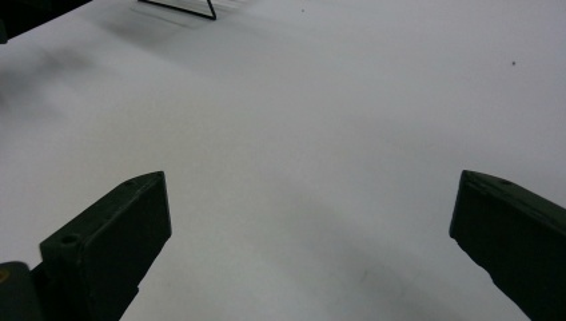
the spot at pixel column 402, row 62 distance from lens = 244 millimetres
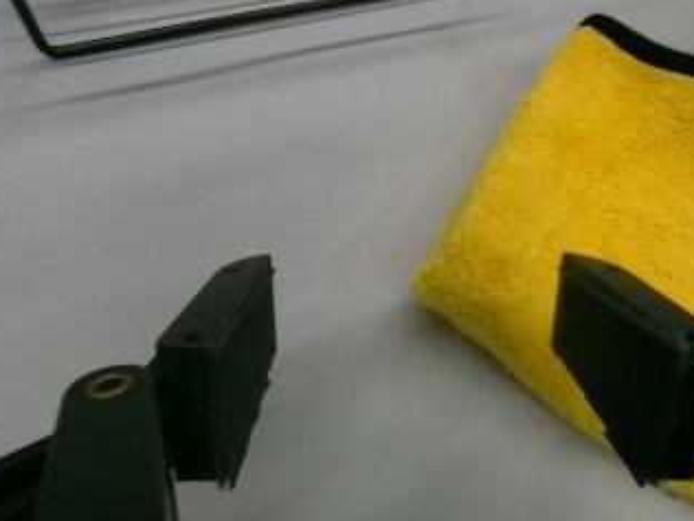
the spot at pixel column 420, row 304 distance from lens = 147 millimetres
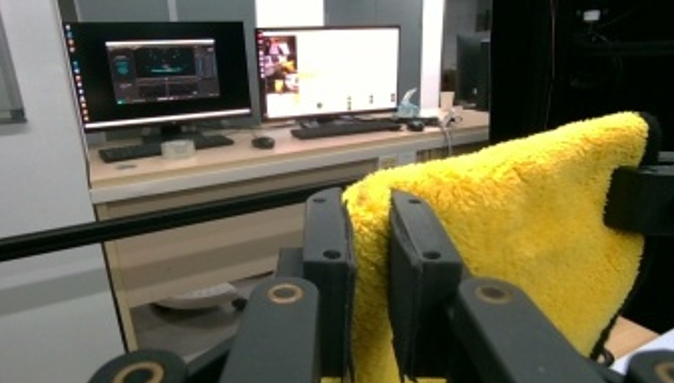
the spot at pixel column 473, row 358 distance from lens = 63 millimetres
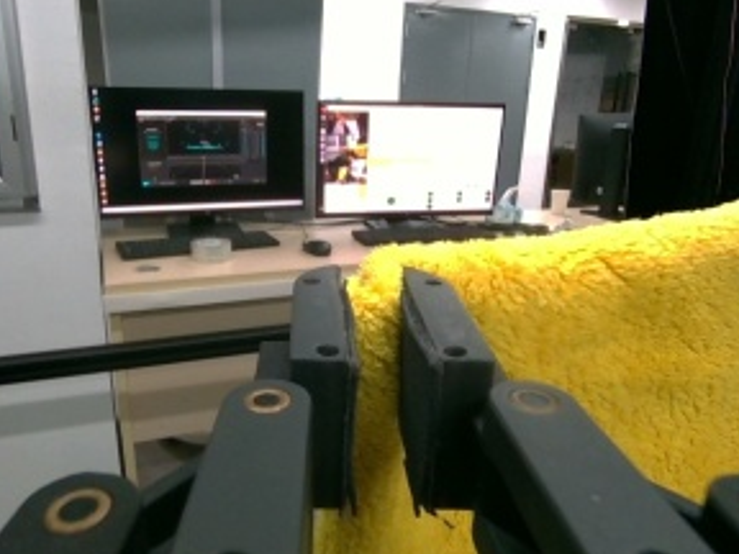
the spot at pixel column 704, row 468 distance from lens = 134 millimetres
